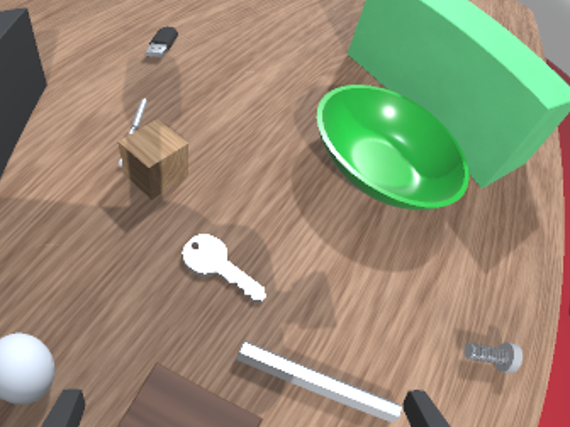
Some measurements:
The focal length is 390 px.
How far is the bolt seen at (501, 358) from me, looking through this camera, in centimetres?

Roughly 17 centimetres

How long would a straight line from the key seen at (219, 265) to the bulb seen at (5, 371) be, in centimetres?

Roughly 10 centimetres

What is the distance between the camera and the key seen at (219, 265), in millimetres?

Roughly 167 millimetres

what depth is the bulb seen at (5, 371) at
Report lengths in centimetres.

Roughly 10 centimetres

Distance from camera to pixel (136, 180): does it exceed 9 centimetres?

Yes

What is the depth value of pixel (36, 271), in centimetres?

Roughly 15 centimetres

